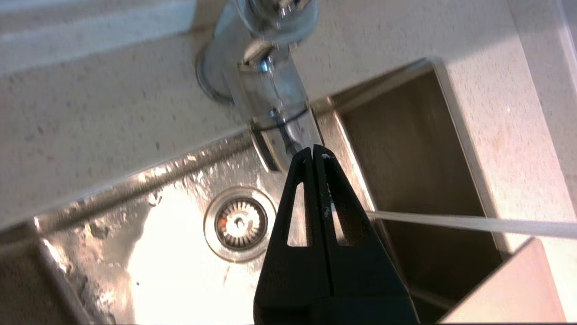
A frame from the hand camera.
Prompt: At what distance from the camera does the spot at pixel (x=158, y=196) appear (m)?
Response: 0.429 meters

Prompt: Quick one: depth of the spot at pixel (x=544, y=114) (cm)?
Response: 39.7 centimeters

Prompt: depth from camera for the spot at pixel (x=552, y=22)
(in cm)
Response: 35.4 centimeters

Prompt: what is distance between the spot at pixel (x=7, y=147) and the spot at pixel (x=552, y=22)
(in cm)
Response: 55.7 centimeters

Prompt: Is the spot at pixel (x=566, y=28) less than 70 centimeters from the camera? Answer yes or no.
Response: yes

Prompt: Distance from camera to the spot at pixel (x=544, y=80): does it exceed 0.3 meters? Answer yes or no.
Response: yes

